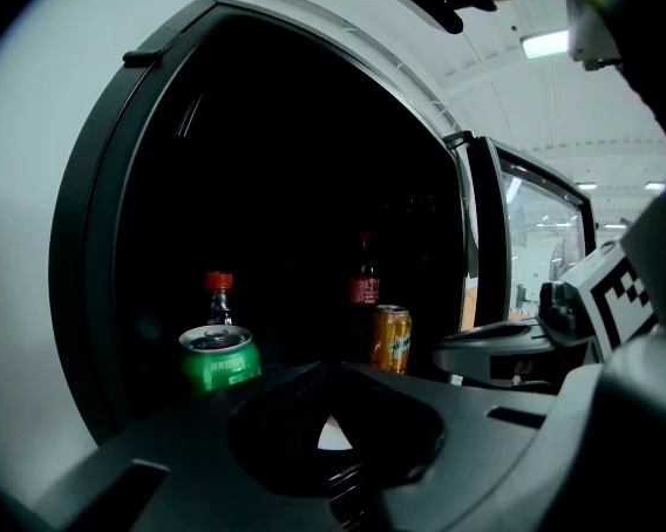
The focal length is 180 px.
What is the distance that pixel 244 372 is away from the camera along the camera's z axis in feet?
0.316

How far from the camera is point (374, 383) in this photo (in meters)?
0.073

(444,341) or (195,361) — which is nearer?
(195,361)

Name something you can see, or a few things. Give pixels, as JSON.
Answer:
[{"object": "fridge", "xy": [89, 264]}]

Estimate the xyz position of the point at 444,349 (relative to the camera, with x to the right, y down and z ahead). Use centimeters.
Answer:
(9.6, 7.0, 12.8)

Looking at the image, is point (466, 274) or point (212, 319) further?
point (466, 274)

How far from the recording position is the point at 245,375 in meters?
0.097

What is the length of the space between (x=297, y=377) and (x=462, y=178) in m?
0.332

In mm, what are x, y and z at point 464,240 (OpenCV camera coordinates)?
(192, -37, 226)

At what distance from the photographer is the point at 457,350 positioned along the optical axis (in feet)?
0.392

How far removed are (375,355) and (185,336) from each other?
231 mm

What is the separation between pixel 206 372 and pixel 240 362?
22 millimetres

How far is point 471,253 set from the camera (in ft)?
0.774

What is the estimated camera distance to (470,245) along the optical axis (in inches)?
9.22

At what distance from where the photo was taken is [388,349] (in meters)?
0.227

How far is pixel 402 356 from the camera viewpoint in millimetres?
228

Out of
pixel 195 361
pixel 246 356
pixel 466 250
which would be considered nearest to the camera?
pixel 195 361

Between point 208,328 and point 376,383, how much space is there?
0.130 meters
